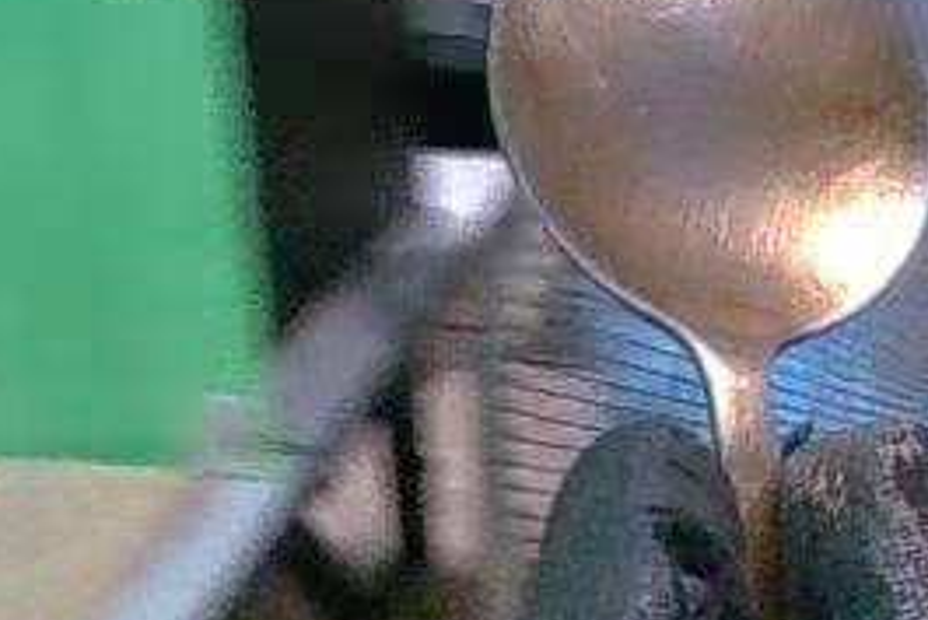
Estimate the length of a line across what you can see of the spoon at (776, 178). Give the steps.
True span ≈ 3.5 cm
Opposite edges: (597, 278), (925, 97)
Span in the image = √((925 - 597)² + (278 - 97)²) = 375 px
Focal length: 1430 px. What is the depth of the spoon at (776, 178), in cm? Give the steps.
Depth = focal length · true span / span in the image = 1430 · 3.5 / 375 = 13.3 cm
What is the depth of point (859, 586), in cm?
7.6
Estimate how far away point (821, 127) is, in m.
0.129
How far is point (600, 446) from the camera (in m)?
0.093
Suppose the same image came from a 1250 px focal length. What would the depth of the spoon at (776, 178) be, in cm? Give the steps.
Depth = focal length · true span / span in the image = 1250 · 3.5 / 375 = 11.7 cm
